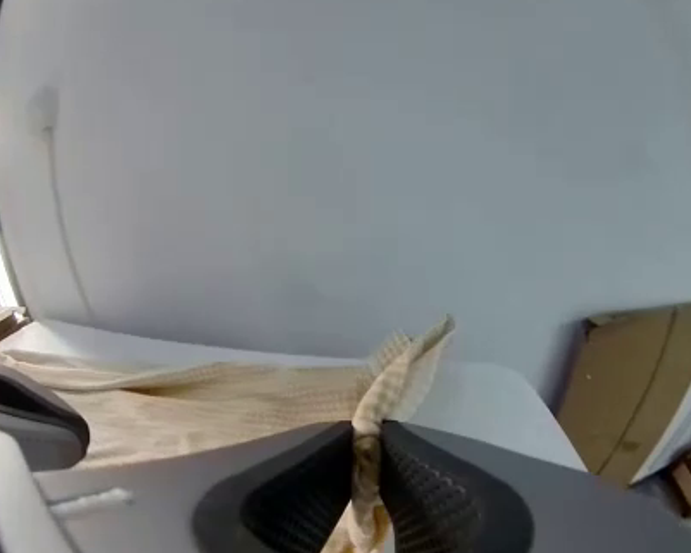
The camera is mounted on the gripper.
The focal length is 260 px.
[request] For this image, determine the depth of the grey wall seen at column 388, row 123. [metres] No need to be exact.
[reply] Roughly 0.31 metres from the viewpoint.
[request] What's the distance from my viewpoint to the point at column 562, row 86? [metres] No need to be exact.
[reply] 0.25 metres from the camera.
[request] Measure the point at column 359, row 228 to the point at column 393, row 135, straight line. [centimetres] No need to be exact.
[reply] It's about 13 centimetres.
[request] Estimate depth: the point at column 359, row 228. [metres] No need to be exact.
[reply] 0.36 metres.
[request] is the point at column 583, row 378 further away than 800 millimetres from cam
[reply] No.
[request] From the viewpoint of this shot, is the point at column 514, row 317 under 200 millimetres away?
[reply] No.
